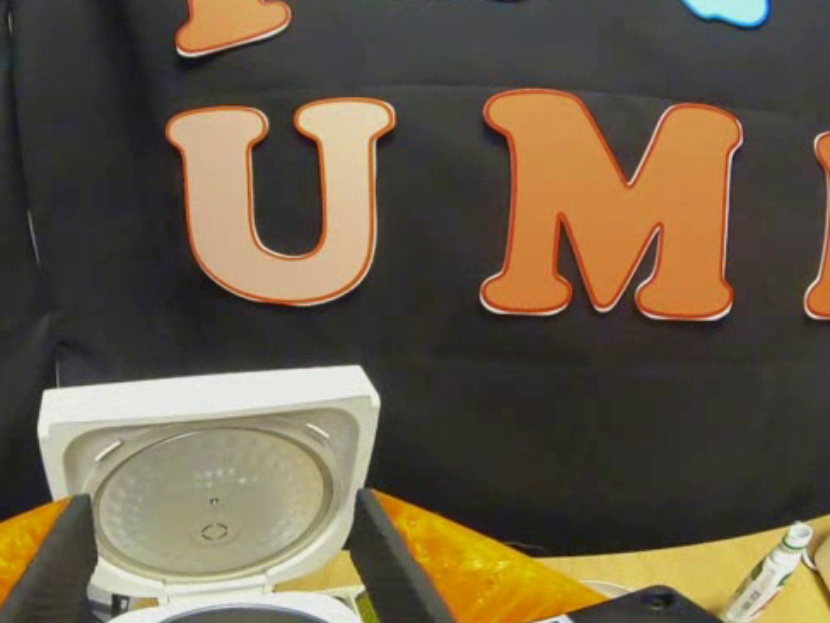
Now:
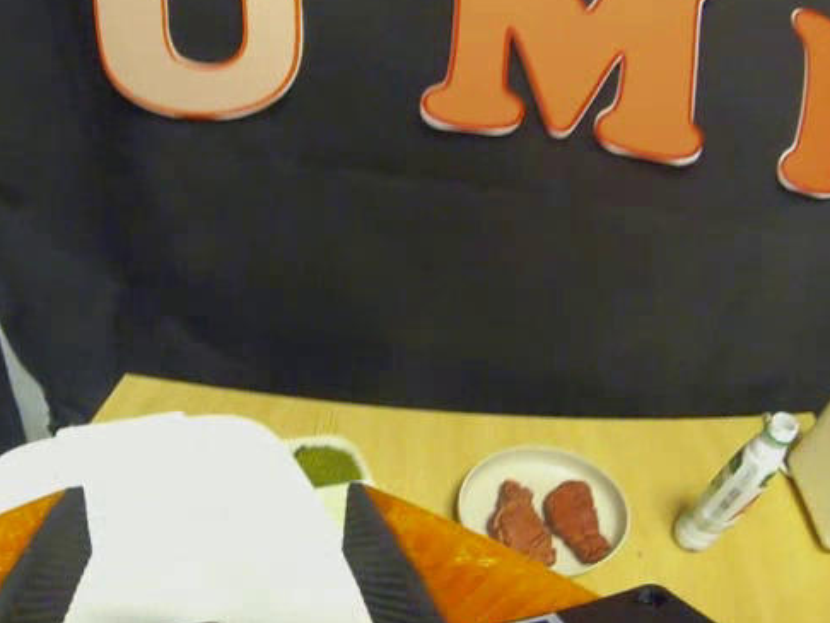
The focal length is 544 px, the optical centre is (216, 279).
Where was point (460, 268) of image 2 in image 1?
[515, 434]
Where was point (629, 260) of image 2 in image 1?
[667, 411]
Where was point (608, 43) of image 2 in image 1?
[647, 216]
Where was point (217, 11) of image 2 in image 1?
[299, 202]
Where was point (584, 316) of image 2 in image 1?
[628, 466]
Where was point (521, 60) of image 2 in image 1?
[570, 243]
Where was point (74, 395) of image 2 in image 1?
hidden
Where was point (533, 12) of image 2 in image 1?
[580, 195]
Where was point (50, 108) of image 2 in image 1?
[139, 280]
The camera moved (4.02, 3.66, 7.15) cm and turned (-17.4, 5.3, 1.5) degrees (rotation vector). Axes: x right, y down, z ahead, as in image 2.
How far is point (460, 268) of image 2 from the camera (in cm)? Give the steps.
Match in image 1: (515, 434)
Lens distortion: too large to triangulate
Depth by eye ≈ 61.2 cm
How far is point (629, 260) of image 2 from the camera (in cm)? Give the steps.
Match in image 1: (667, 411)
Lens distortion: too large to triangulate
Depth by eye ≈ 51.0 cm
